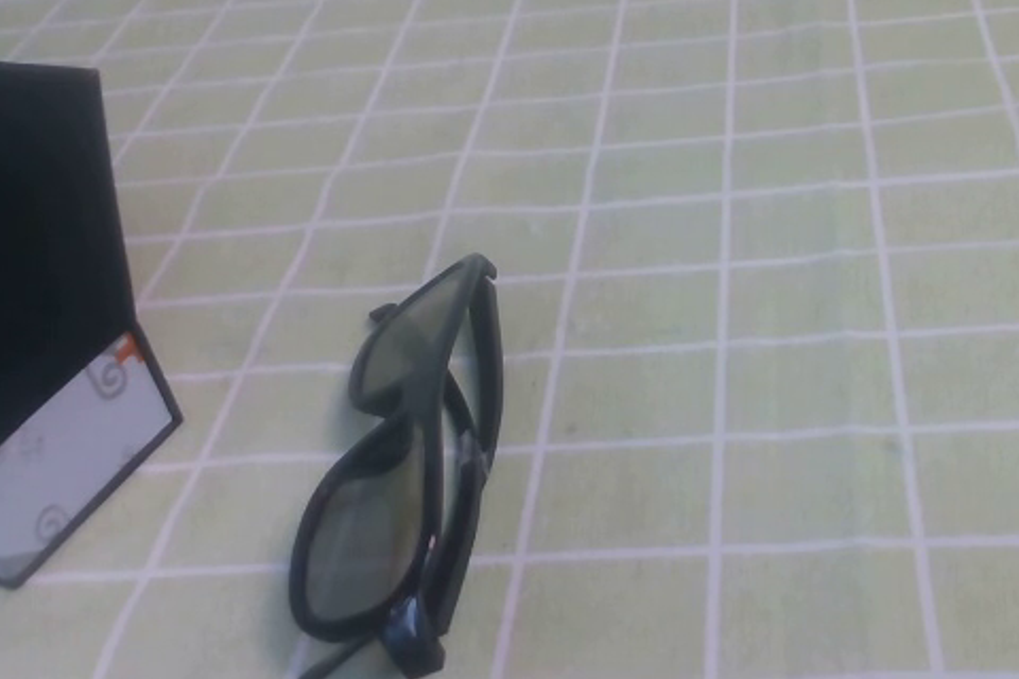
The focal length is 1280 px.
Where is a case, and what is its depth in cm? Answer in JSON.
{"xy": [58, 455], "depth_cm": 33.8}
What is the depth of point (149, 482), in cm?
35.2
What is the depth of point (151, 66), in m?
0.555
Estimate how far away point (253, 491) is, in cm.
34.4
